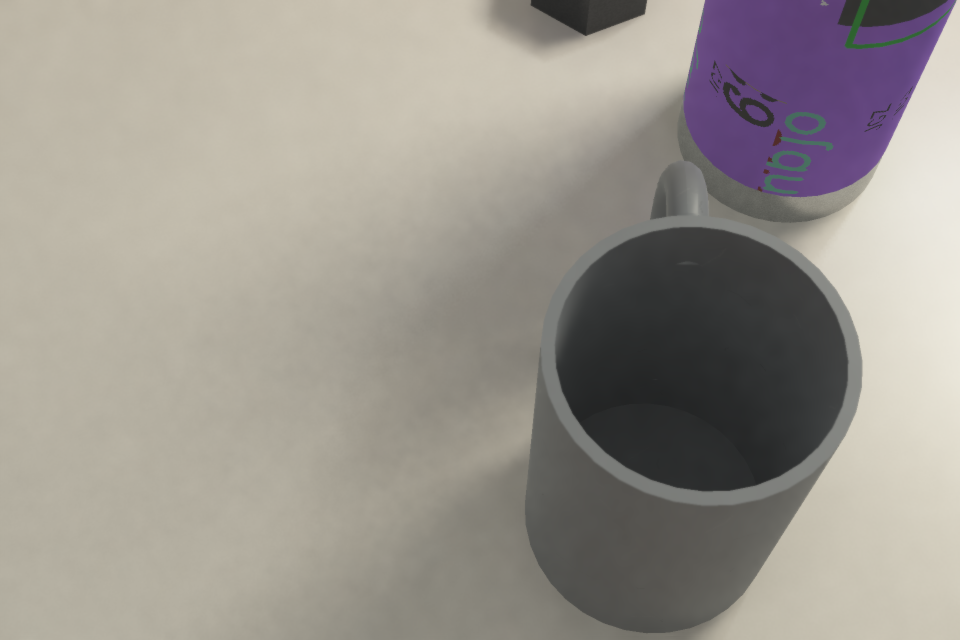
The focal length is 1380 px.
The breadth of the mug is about 0.066 m.
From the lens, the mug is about 0.391 m away.
